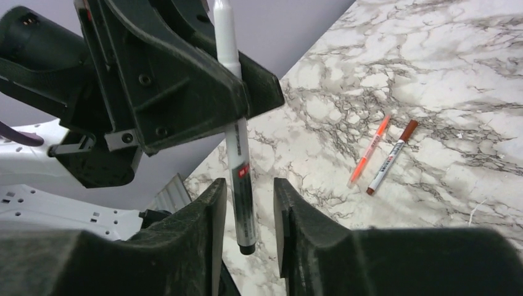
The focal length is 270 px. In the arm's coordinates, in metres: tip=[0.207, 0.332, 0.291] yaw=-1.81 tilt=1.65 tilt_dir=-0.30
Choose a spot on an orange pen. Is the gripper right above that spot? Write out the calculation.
Orange pen: at (375, 141)
Going straight down, the gripper lands at: (251, 182)
Offset right in the image ~ 0.066 m
Offset up in the image ~ 0.228 m
Image right, in the arm's axes = (cos(yaw), sin(yaw)) = (cos(-1.81), sin(-1.81)) = (-0.237, -0.972)
Image up, in the arm's axes = (-sin(yaw), cos(yaw)) = (0.972, -0.237)
Move = offset right * image right + offset up * image up = 0.066 * (-0.237, -0.972) + 0.228 * (0.972, -0.237) = (0.206, -0.118) m
New position = tip + move = (0.207, 0.332) + (0.206, -0.118) = (0.413, 0.214) m
Length of the move = sqrt(0.206**2 + (-0.118)**2) = 0.237 m
Lined up (within 0.02 m)? 0.237 >= 0.02, so no
